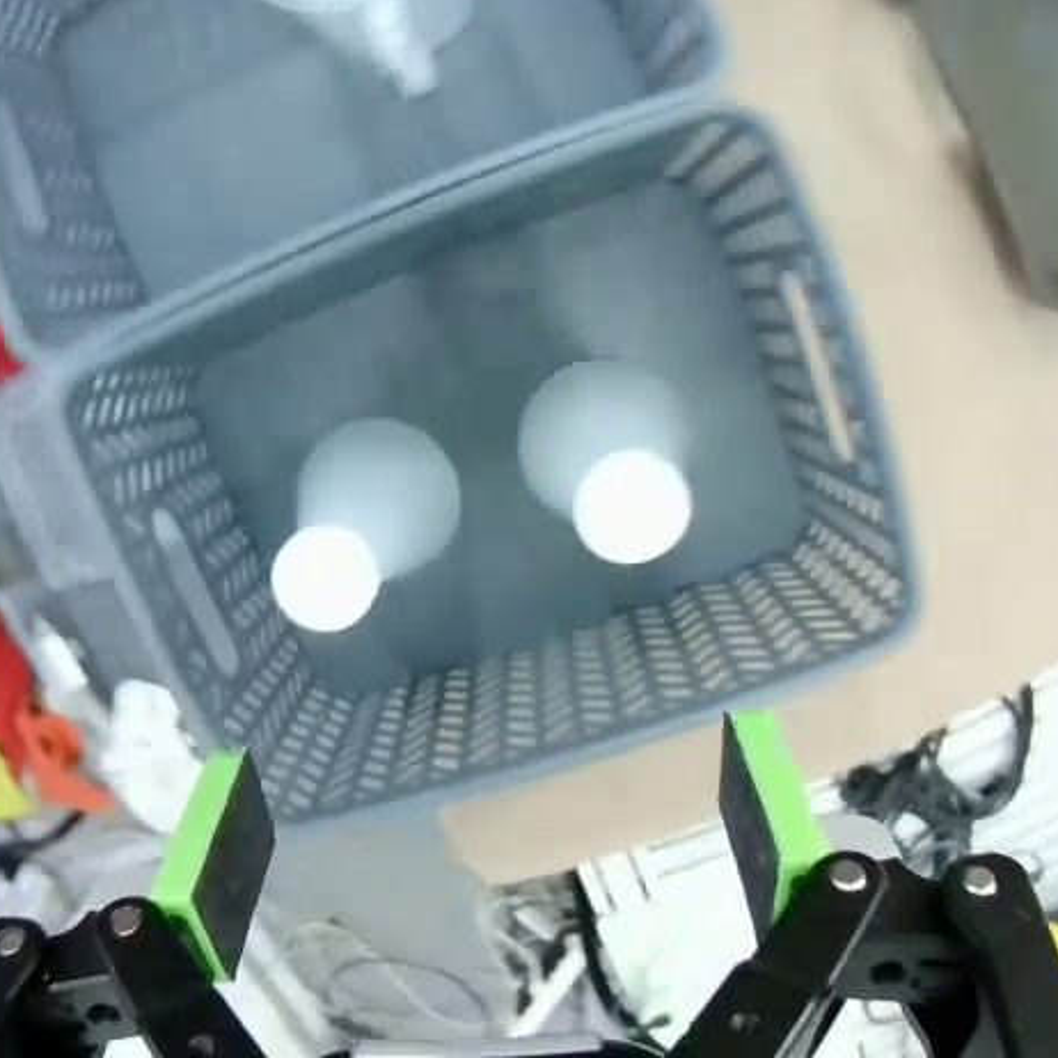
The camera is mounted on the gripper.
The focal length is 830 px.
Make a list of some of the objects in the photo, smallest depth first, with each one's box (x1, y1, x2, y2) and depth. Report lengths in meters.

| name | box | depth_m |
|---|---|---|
| white bottle | [518, 360, 692, 566] | 0.322 |
| white bottle | [270, 419, 460, 632] | 0.345 |
| black cable | [838, 685, 1035, 875] | 0.556 |
| orange cloth | [16, 710, 115, 815] | 1.330 |

